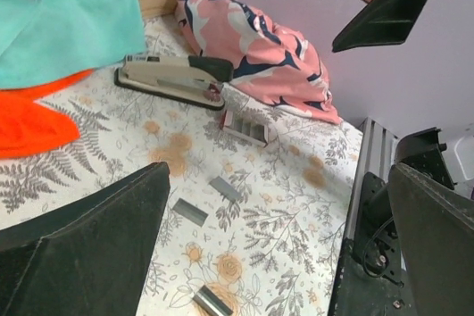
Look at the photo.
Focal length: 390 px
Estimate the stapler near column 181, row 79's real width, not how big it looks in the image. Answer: 2.3 inches
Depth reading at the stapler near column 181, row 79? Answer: 20.8 inches
